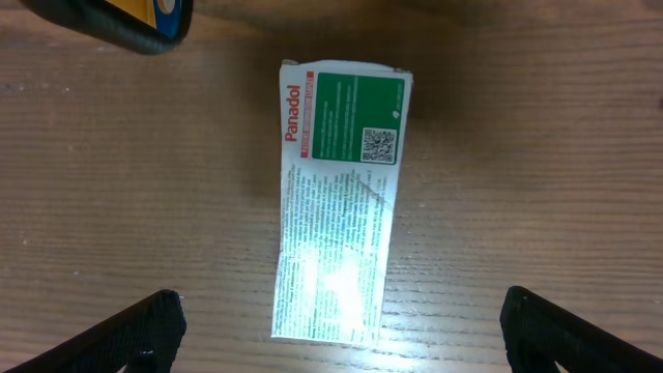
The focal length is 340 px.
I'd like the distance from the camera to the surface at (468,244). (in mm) about 167 millimeters
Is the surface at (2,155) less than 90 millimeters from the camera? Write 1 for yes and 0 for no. 0
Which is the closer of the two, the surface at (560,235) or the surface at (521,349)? the surface at (521,349)
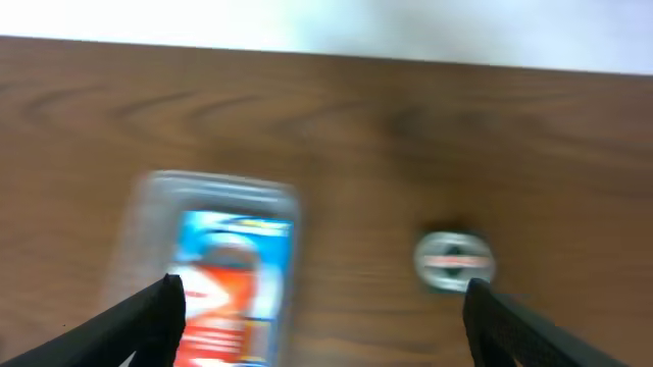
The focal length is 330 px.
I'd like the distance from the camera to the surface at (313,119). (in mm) about 396 millimeters
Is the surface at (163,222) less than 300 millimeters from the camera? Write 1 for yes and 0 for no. 0
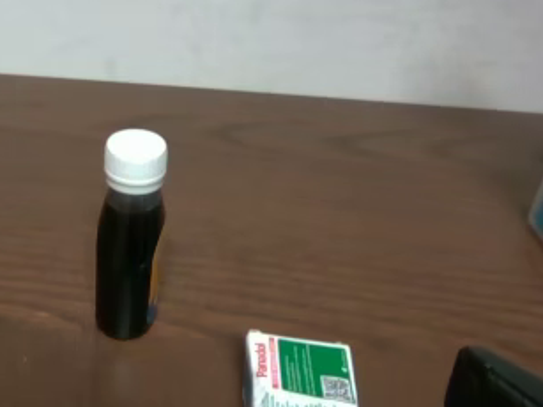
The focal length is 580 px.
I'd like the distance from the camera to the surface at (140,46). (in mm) about 579 millimeters
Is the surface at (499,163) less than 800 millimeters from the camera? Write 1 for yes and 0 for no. 1
